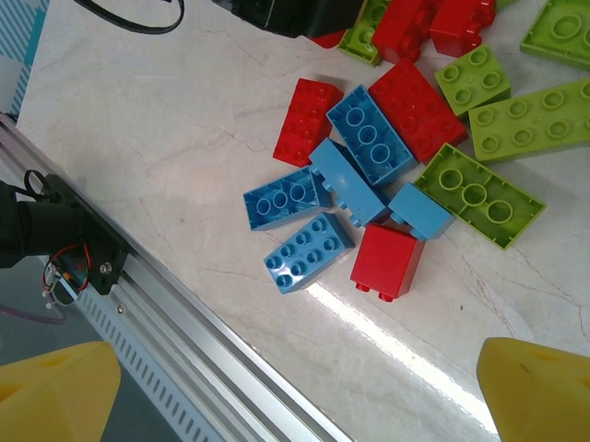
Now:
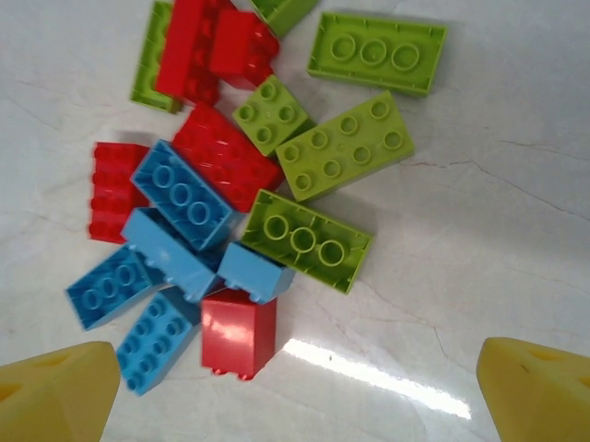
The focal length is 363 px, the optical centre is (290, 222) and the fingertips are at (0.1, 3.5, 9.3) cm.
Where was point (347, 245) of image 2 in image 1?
[516, 209]
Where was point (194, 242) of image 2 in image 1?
[370, 177]
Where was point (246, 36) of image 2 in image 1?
[472, 4]
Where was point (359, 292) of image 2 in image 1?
[509, 256]
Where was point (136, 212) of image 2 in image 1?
[326, 140]
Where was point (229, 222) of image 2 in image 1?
[404, 167]
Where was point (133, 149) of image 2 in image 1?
[332, 89]
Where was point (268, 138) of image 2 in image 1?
[466, 99]
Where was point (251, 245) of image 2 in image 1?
[422, 189]
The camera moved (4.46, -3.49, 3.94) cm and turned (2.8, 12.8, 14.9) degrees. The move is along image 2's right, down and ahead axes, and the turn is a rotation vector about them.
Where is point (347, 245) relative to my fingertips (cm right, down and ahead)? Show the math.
Same point in image 1: (516, 209)
Lens distortion: small
Without the rotation = (516, 209) rotated by (-2.8, -12.8, -14.9) degrees = (409, 185)
Parallax in x = 409 − 347 = 62 px
Pixels from centre = 409 − 290 = 119 px
Depth = (focal length × move right − pixels from centre × move ahead) ÷ parallax = (363 × 4.46 − 119 × 3.94) ÷ 62 = (1618.98 − 468.86) ÷ 62 = 1150.12 ÷ 62 = 18.6 cm
Right of the camera = (x − centre x) × depth ÷ focal length = (347 − 290) × 18.6 ÷ 363 = 2.9 cm
Down from the camera = (y − centre y) × depth ÷ focal length = (245 − 222) × 18.6 ÷ 363 = 1.2 cm
From the fingertips = (right, down, depth) − fingertips = (2.9, 1.2, 18.6) − (0.1, 3.5, 9.3) = (2.8, -2.3, 9.3) cm
Would closing now pinch that exact spot? no
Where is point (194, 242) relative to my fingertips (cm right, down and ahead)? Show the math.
Same point in image 1: (370, 177)
Lens distortion: small
Without the rotation = (370, 177) rotated by (-2.8, -12.8, -14.9) degrees = (277, 187)
Parallax in x = 277 − 194 = 83 px
Pixels from centre = 277 − 290 = -13 px
Depth = (focal length × move right − pixels from centre × move ahead) ÷ parallax = (363 × 4.46 − (-13) × 3.94) ÷ 83 = (1618.98 − (-51.22)) ÷ 83 = 1670.2 ÷ 83 = 20.1 cm
Right of the camera = (x − centre x) × depth ÷ focal length = (194 − 290) × 20.1 ÷ 363 = -5.3 cm
Down from the camera = (y − centre y) × depth ÷ focal length = (242 − 222) × 20.1 ÷ 363 = 1.1 cm
From the fingertips = (right, down, depth) − fingertips = (-5.3, 1.1, 20.1) − (0.1, 3.5, 9.3) = (-5.4, -2.4, 10.8) cm
Would closing now pinch that exact spot? no
